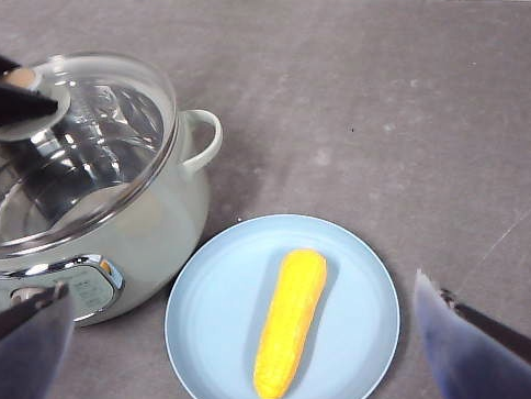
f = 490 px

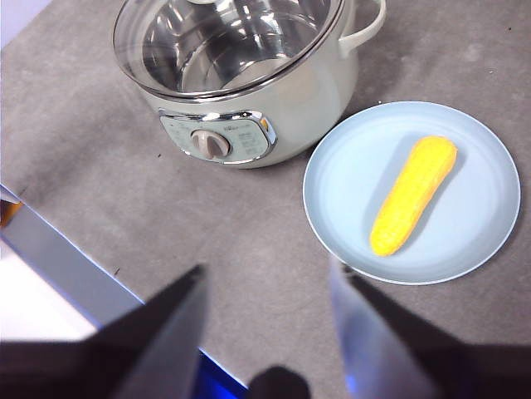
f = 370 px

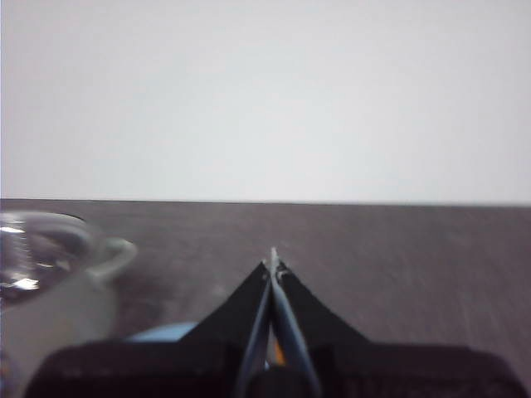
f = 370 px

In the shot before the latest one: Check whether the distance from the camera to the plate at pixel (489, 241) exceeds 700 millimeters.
No.
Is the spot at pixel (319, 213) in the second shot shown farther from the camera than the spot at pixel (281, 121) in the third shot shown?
No.
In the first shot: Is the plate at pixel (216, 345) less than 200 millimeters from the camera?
No.
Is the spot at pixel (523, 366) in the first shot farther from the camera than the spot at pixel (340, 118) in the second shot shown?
No.
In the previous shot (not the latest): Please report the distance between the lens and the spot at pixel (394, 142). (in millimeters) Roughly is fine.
412
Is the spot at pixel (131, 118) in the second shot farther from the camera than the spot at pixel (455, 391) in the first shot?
Yes.
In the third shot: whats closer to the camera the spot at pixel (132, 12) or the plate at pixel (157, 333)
plate at pixel (157, 333)
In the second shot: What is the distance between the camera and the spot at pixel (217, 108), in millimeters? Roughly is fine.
339
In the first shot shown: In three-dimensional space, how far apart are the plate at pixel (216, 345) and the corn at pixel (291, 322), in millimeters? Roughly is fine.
76
